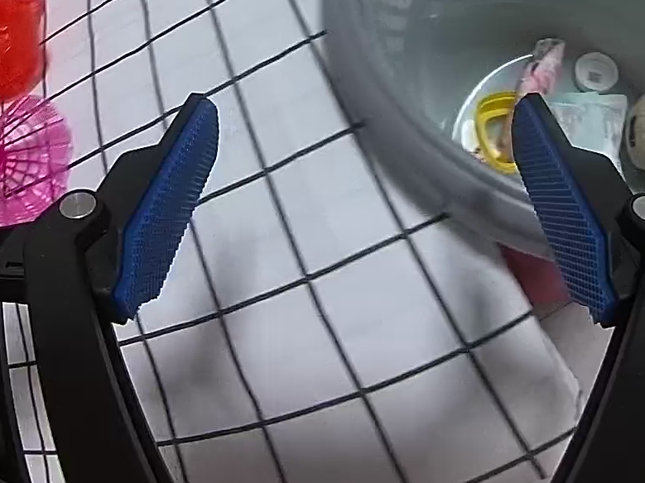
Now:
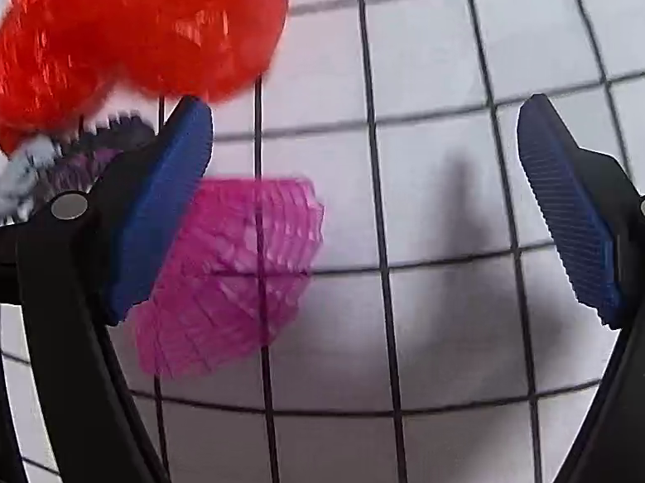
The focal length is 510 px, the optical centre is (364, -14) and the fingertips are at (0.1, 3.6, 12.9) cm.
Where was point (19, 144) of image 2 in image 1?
out of view
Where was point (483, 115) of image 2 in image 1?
[145, 48]
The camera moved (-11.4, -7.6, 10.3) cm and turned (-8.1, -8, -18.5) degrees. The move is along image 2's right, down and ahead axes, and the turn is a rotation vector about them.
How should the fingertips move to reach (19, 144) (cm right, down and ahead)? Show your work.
Same point in image 1: out of view, so can't triangulate
Estimated depth: about 16.0 cm
Right of the camera: about -13.6 cm
Down from the camera: about 6.2 cm
Offset = (right, down, depth) - fingertips = (-13.6, 6.2, 16.0) - (0.1, 3.6, 12.9) = (-13.7, 2.6, 3.1) cm
Is that point where the fingertips would close? no
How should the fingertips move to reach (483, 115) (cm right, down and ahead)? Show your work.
Same point in image 1: (145, 48)
Lens distortion: too large to triangulate
Estimated depth: about 15.4 cm
Right of the camera: about 3.8 cm
Down from the camera: about 4.1 cm
Offset = (right, down, depth) - fingertips = (3.8, 4.1, 15.4) - (0.1, 3.6, 12.9) = (3.7, 0.5, 2.5) cm
Is that point where the fingertips would close? no
